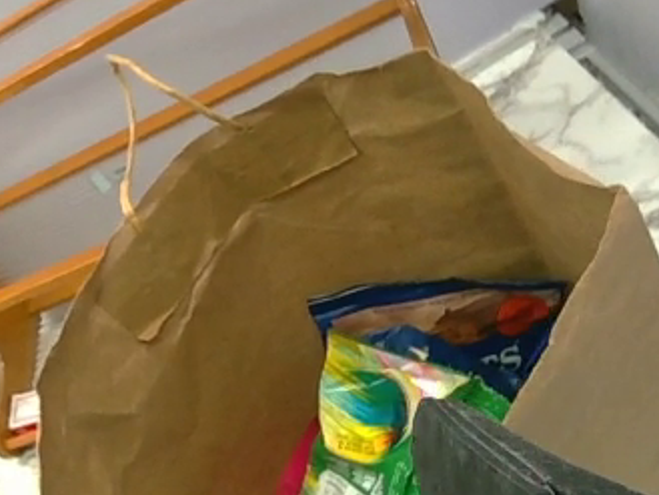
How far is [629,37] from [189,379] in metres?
0.521

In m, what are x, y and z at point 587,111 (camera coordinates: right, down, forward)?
(0.206, -0.109, 0.684)

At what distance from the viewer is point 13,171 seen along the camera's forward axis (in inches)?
28.05

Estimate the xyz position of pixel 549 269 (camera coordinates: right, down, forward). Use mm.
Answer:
(114, 12, 434)

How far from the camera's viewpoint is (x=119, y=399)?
1.168 feet

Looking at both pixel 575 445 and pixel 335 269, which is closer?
pixel 575 445

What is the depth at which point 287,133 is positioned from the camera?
0.377m

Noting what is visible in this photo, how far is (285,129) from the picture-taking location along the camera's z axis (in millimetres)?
375

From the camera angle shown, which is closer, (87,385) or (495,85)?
(87,385)

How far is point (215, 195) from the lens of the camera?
1.266ft

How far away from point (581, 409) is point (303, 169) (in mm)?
188

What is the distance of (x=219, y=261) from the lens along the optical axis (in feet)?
1.294

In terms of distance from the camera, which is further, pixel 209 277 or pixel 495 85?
pixel 495 85

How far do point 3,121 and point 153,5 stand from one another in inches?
10.53

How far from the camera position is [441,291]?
1.444 feet

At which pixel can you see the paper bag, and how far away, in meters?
(173, 413), 0.389 meters

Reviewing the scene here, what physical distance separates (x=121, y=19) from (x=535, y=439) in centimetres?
37.6

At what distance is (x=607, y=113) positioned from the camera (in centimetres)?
67.4
